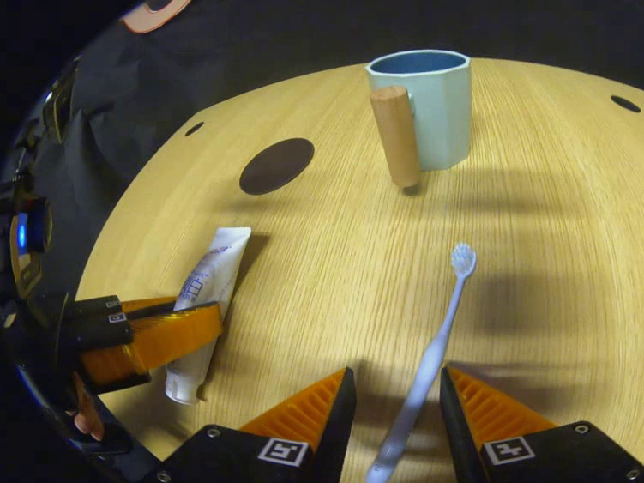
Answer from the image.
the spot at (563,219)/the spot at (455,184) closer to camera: The spot at (563,219)
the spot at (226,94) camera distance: 58.3 cm
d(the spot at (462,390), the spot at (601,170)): 29.4 cm
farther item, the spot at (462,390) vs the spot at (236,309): The spot at (236,309)
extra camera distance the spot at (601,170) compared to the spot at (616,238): 3.5 cm
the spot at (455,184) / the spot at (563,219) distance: 10.7 cm
